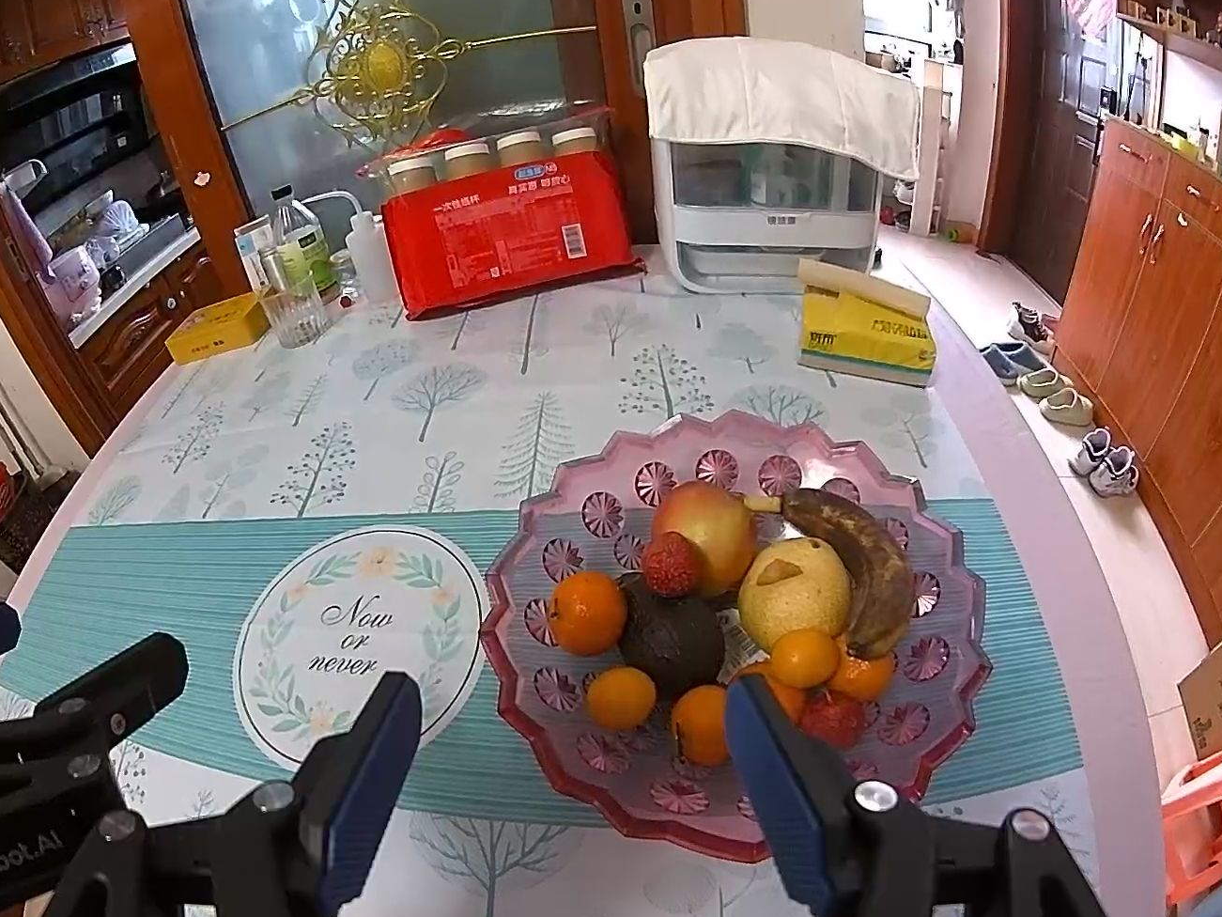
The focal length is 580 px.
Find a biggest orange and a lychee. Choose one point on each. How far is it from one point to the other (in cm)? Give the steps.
Biggest orange: at (586, 612), depth ≈ 28.5 cm
Lychee: at (672, 564), depth ≈ 28.3 cm
Offset in the image plane ≈ 4.9 cm
Depth offset = 28.5 - 28.3 = 0.2 cm
Straight-line distance = √(offset in the image plane² + depth offset²) = √(4.9² + 0.2²) = 4.9 cm
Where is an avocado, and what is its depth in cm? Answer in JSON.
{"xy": [669, 635], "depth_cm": 28.7}
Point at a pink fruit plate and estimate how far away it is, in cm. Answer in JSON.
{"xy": [960, 635], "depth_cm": 25.1}
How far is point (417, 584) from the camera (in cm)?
39.6
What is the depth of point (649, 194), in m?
0.669
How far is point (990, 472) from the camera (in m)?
0.391
